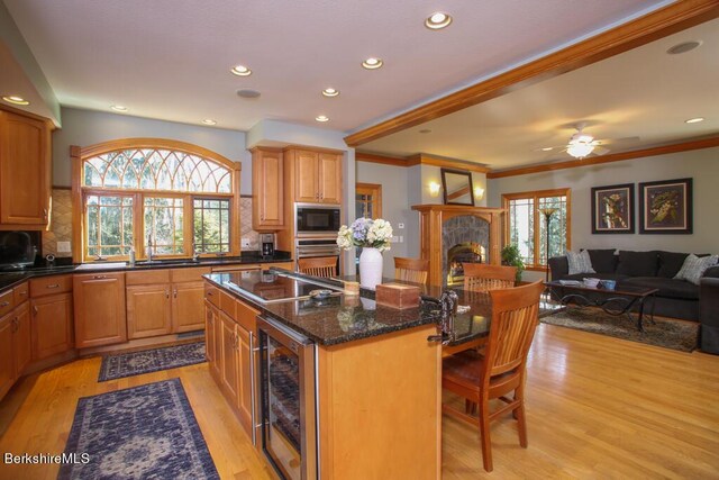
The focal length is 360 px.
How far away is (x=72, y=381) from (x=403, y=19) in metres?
3.91

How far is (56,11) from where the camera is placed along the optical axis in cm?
221

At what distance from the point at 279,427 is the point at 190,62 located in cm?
278

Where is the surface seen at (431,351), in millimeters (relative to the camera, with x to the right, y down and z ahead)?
(332, 509, 1628)

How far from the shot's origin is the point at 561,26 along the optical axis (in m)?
2.34

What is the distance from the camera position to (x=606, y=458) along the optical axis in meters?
2.02

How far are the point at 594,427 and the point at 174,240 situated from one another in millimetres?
4700

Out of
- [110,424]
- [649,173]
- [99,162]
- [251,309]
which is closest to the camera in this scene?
[251,309]

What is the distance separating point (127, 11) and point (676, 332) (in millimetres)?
6263

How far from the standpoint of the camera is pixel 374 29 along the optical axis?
2.41m

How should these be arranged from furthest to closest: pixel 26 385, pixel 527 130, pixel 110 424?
1. pixel 527 130
2. pixel 26 385
3. pixel 110 424

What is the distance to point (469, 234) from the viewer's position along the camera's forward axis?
7.05 m

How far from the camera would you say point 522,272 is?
792 centimetres

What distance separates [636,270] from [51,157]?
26.7ft

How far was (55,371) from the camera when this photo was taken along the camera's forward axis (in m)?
3.31

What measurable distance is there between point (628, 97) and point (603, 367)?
9.24 ft

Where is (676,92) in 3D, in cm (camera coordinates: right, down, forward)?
(327, -152, 367)

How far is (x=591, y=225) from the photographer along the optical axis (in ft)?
22.3

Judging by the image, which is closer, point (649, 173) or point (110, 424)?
point (110, 424)

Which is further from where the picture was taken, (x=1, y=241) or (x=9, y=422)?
(x=1, y=241)

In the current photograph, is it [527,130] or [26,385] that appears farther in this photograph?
[527,130]

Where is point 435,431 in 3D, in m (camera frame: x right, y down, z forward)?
(0.36, 0.89, 1.67)

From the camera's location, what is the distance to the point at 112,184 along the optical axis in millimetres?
4211
